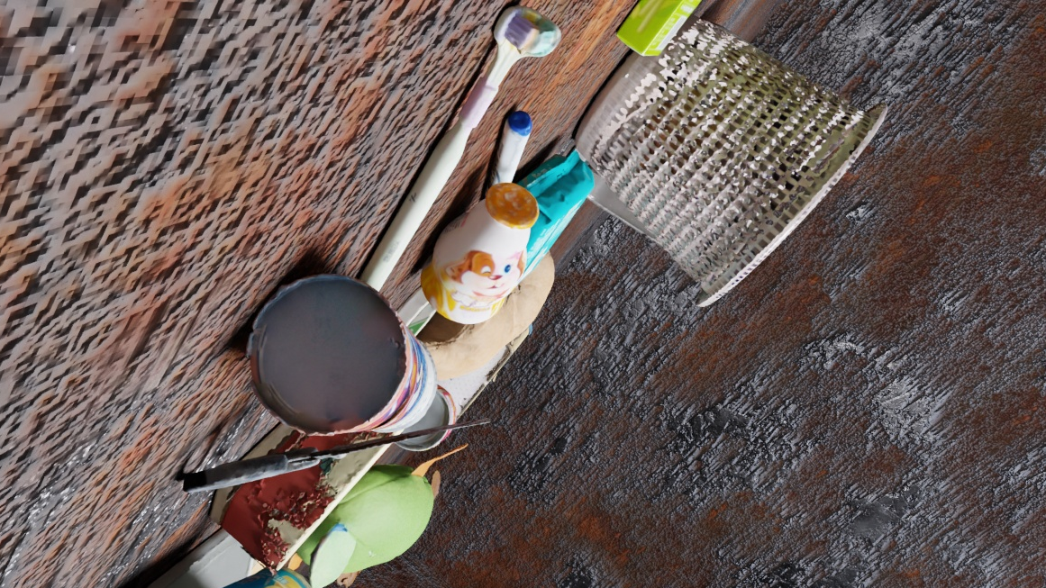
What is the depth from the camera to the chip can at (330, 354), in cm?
44.9
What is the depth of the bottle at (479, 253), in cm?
55.3
